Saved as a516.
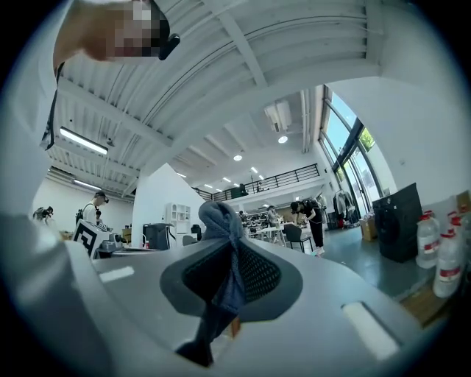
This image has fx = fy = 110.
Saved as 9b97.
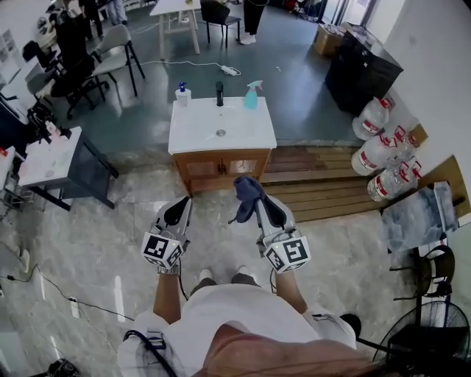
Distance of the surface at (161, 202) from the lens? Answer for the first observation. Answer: The depth is 3.35 m.
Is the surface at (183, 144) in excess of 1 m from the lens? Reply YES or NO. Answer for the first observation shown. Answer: YES
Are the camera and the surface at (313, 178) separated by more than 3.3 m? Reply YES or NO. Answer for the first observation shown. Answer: YES
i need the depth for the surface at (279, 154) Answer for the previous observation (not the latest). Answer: About 6.93 m from the camera.
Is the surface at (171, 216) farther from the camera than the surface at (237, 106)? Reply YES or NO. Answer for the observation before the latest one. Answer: YES
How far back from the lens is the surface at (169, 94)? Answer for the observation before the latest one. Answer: Its depth is about 1.17 m.
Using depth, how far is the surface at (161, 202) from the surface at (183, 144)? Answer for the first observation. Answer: Straight line: 2.53 m.
